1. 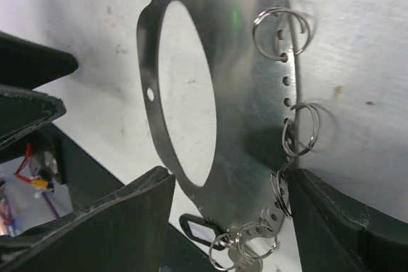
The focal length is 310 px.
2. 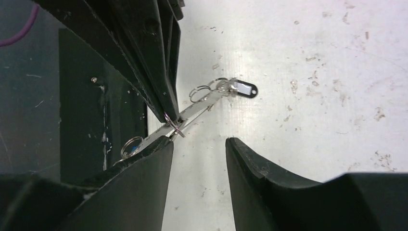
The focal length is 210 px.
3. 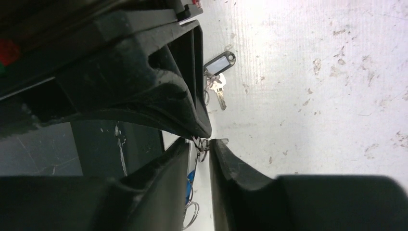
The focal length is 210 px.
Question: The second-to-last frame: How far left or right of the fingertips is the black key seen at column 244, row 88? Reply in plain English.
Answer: Laterally, the black key seen at column 244, row 88 lies away from the gripper tips by 6.7 cm right.

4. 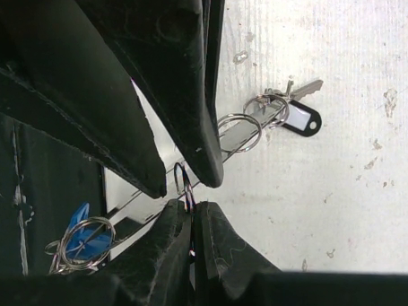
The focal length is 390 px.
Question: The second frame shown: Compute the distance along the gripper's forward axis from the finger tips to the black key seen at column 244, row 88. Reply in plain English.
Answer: Measured along the approach axis, the fingertips are short of the black key seen at column 244, row 88 by 15.3 cm.

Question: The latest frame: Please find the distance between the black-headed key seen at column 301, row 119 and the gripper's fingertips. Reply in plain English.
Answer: The gap between the jaw tips and the black-headed key seen at column 301, row 119 is about 18.2 cm.

